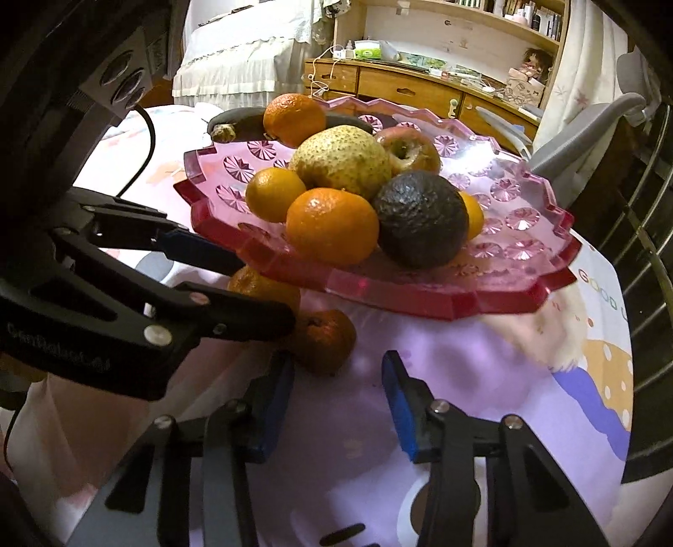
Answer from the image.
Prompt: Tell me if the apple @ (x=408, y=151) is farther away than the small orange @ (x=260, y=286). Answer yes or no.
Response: Yes.

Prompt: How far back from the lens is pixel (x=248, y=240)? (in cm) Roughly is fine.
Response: 9 cm.

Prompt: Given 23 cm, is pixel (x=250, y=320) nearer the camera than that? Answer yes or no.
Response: Yes.

